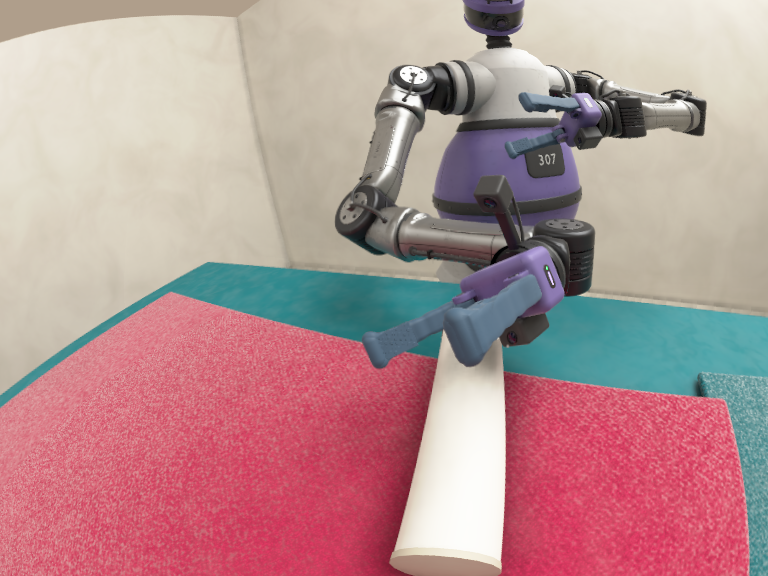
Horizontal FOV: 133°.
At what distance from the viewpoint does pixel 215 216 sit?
7.763ft

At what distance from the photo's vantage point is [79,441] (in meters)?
0.309

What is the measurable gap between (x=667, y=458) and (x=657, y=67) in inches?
74.54

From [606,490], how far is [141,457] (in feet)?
1.629

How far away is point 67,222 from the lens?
1365 millimetres

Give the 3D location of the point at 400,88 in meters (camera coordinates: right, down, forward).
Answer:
(0.033, -0.398, 0.577)

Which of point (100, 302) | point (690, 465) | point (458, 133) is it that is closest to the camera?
point (690, 465)

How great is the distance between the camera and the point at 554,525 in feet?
0.604

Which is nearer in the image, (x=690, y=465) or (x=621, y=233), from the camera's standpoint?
(x=690, y=465)

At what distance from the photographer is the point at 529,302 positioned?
0.675ft

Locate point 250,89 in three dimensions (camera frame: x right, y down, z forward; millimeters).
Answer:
(-1173, -1745, 2380)

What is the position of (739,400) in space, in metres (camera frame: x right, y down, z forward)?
(0.407, 0.129, 0.202)

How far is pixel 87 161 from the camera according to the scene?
140.8 cm

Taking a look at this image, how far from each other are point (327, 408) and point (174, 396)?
9.82 inches

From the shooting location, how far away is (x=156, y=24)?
4.922ft

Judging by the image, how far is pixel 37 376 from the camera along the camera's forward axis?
52.7 centimetres

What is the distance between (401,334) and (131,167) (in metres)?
2.417

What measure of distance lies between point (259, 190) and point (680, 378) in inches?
118.06

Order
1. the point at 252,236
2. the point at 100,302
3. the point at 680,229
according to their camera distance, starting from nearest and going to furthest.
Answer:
the point at 680,229 → the point at 100,302 → the point at 252,236

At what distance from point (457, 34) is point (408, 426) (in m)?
2.004

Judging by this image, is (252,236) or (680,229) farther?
(252,236)

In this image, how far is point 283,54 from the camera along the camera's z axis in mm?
2062

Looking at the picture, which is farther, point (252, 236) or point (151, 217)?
point (252, 236)
